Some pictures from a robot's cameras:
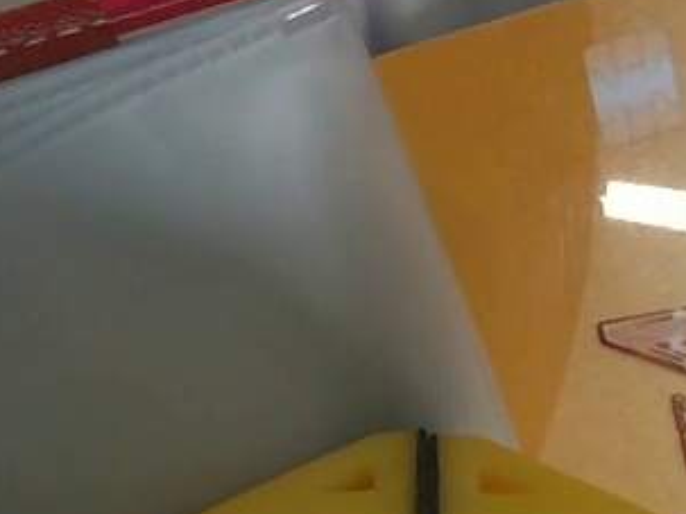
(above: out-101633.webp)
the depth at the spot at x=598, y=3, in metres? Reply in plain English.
Depth: 0.084 metres.
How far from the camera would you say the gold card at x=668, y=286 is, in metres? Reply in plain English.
The gold card at x=668, y=286 sits about 0.094 metres away.
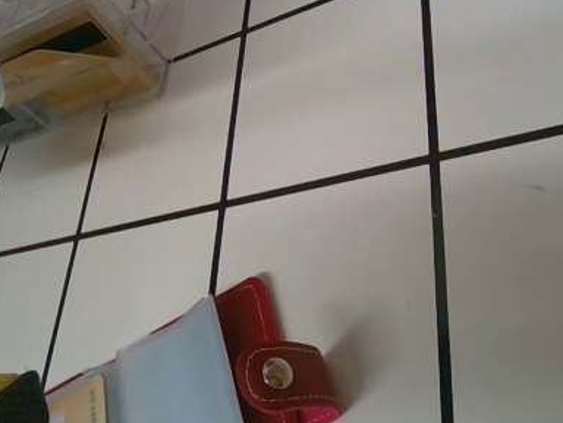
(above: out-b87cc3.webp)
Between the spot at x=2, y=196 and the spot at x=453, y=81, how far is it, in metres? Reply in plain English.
Just about 0.296 metres.
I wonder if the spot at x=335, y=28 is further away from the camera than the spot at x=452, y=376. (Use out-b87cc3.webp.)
yes
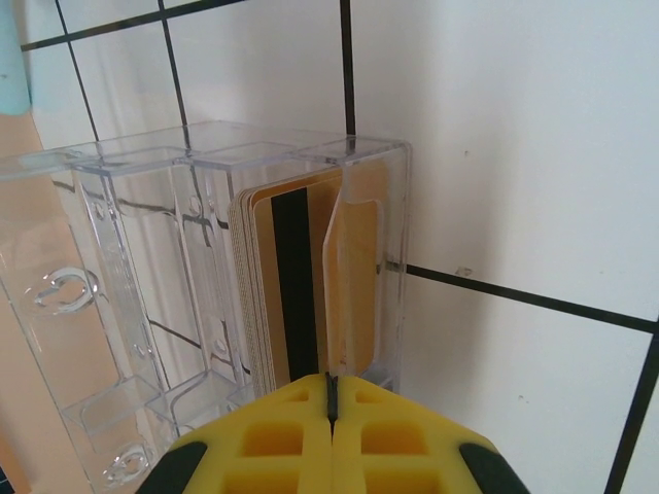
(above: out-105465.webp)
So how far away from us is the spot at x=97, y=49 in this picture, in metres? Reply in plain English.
It's roughly 0.226 metres from the lens.
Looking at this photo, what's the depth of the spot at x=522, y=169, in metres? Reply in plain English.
Roughly 0.117 metres from the viewpoint.
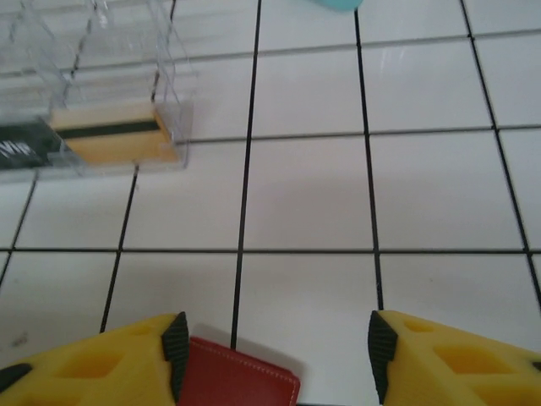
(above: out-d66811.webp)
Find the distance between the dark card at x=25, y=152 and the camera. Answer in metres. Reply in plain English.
About 0.288 metres.
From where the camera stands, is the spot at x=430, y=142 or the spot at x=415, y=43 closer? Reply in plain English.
The spot at x=430, y=142 is in front.
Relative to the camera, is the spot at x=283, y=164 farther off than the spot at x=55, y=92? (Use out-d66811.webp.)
no
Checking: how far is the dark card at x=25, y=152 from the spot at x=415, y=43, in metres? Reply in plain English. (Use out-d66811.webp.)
Just about 0.363 metres.
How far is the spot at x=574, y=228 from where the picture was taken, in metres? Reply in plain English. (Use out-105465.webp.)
0.114 metres or so.
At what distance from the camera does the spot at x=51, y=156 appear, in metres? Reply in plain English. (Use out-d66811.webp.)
The spot at x=51, y=156 sits about 0.286 metres away.
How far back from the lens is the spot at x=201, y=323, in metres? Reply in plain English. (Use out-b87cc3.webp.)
About 0.220 metres from the camera.
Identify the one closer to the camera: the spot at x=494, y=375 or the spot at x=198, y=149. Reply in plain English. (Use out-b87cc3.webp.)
Looks like the spot at x=494, y=375.
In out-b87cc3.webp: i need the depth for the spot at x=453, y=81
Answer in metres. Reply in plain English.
Depth: 0.219 metres.
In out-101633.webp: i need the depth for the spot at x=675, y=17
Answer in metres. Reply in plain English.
Close to 0.084 metres.
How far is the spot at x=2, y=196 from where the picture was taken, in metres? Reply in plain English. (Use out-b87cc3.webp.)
0.379 metres.
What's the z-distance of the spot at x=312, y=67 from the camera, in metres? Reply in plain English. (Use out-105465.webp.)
It's 0.146 metres away.
